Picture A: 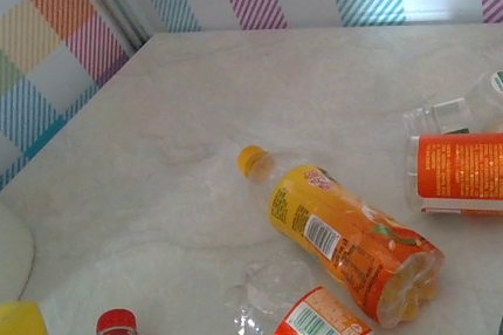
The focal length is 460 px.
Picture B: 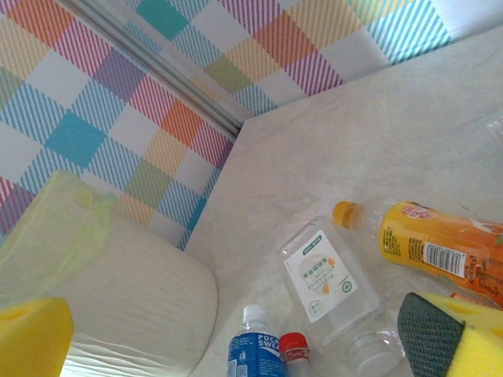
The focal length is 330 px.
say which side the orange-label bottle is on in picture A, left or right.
right
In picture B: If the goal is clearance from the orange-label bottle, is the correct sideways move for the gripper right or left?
left
